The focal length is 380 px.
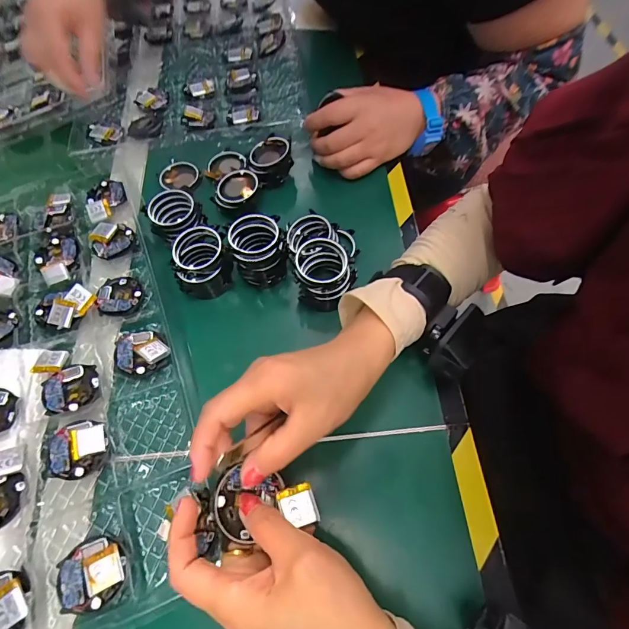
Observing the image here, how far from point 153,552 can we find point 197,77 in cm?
54.9

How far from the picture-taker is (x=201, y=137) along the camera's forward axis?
465 mm

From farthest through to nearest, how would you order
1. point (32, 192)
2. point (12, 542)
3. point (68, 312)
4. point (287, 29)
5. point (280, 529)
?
point (287, 29)
point (32, 192)
point (68, 312)
point (12, 542)
point (280, 529)

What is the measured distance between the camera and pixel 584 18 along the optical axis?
40.9cm

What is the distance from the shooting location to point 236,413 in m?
0.222

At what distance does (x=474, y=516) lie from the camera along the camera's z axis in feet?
0.929

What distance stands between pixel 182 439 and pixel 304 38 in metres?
0.586

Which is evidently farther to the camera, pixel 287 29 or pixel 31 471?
pixel 287 29

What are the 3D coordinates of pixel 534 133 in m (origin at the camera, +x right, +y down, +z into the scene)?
(0.141, -0.116, 0.246)

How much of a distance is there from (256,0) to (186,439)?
25.31 inches

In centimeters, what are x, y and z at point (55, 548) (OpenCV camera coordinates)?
(-17.7, 16.0, 26.3)

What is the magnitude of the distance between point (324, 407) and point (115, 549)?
177mm

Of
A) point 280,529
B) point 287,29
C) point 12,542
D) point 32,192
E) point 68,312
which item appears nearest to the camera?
point 280,529

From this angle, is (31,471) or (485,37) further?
(485,37)

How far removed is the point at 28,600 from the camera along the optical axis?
245 mm

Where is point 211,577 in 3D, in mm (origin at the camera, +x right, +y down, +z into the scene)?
(-53, 136, 199)

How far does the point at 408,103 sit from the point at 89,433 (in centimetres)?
44.3

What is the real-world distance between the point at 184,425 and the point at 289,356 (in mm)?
132

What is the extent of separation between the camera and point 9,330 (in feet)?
1.095

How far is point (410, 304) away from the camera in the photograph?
0.287 m

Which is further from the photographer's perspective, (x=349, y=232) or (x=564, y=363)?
(x=349, y=232)

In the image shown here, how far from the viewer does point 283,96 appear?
1.635 ft

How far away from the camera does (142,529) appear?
0.276 metres
